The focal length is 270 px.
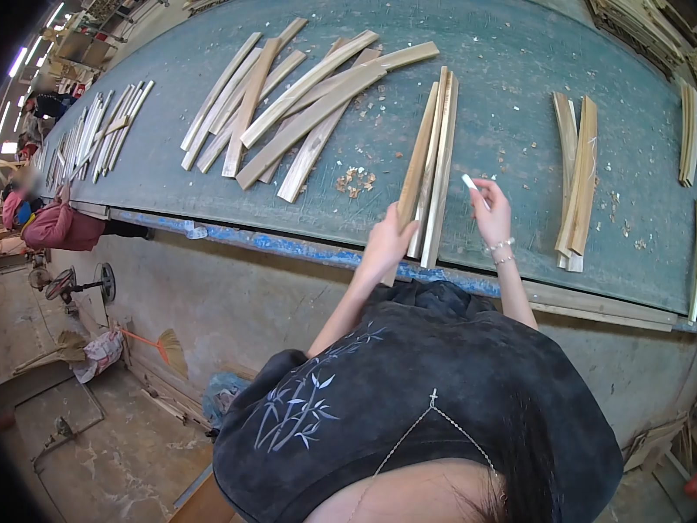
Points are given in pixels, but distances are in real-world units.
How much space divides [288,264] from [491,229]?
1.200 metres

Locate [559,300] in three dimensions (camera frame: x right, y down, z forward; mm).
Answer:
(453, 84, 442)

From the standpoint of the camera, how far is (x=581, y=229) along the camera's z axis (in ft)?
1.200

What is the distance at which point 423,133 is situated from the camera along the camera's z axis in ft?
1.423

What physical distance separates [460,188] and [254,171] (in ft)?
1.496

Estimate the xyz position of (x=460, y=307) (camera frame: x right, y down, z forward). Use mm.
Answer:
(182, 75, 407)

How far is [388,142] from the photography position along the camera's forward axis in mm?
523

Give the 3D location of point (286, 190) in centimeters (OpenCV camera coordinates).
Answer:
(-13.7, -15.4, 55.9)

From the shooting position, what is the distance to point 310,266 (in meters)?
1.392

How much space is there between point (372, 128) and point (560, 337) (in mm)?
1459

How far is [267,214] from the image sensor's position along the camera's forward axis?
0.569 metres

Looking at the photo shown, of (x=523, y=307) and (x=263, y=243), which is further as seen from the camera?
(x=263, y=243)

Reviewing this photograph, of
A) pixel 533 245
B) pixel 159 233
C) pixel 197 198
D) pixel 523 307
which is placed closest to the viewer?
pixel 523 307

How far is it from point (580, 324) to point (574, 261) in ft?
4.122

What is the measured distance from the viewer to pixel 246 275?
4.995ft

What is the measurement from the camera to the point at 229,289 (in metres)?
1.553

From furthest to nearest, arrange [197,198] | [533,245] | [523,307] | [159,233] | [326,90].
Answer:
[159,233], [197,198], [326,90], [533,245], [523,307]

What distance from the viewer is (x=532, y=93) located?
16.61 inches

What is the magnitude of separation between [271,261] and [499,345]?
4.511 ft

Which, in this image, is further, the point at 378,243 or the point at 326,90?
the point at 326,90

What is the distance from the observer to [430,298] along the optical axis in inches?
15.93

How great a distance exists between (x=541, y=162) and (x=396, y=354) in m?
0.541

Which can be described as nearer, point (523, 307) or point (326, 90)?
point (523, 307)
